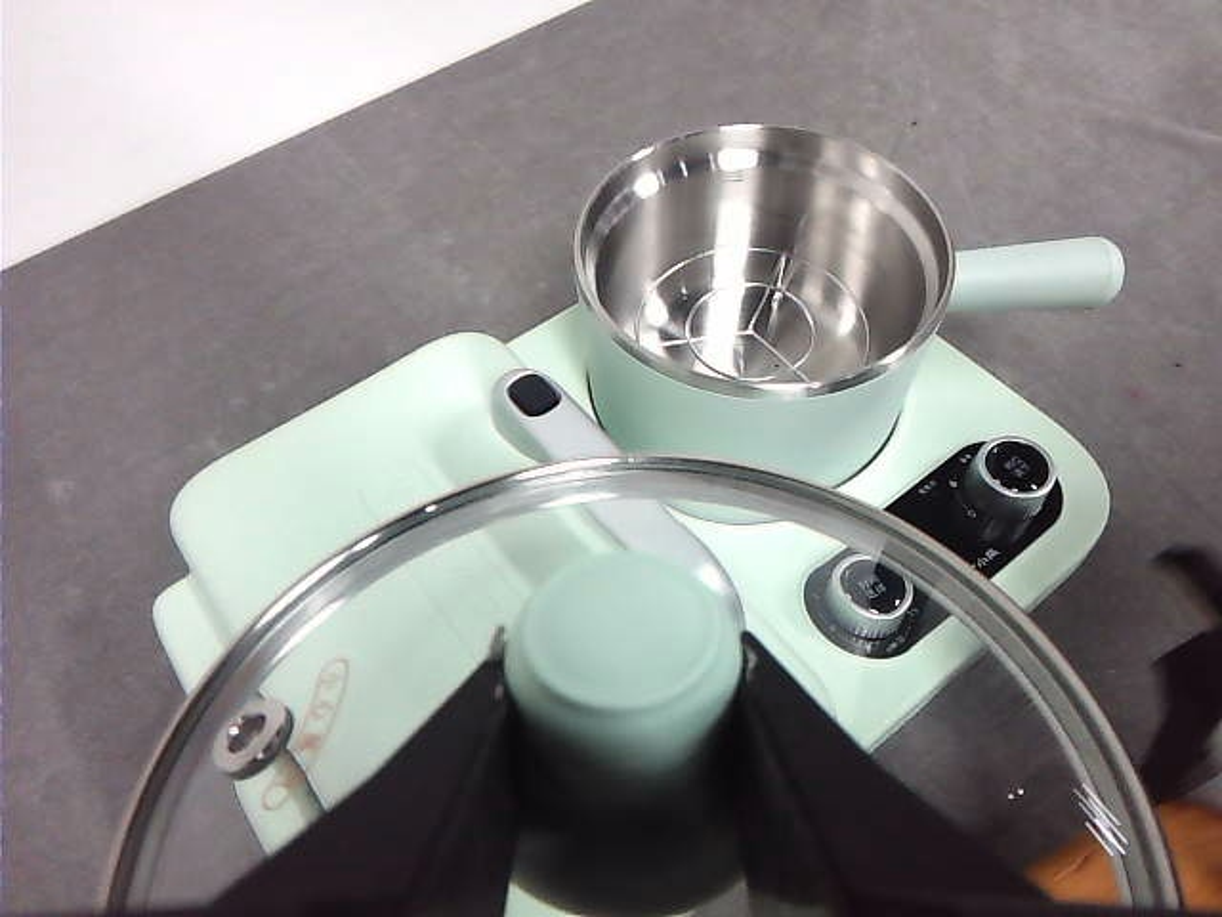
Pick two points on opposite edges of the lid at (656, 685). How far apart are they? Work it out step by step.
Real span ≈ 14.9 cm
Edges: (199, 685), (1081, 685)
Span in the image = 1081 - 199 = 882 px
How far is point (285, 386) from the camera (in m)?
0.509
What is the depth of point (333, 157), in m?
0.629
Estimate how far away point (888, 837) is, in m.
0.073
